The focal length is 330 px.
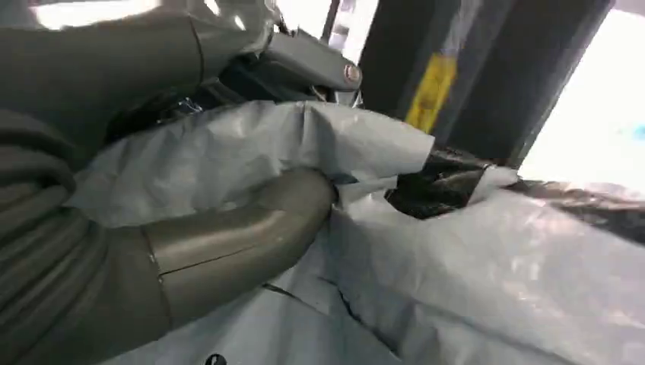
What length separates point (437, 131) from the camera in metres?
0.264

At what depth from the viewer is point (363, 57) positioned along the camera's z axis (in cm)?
27.1
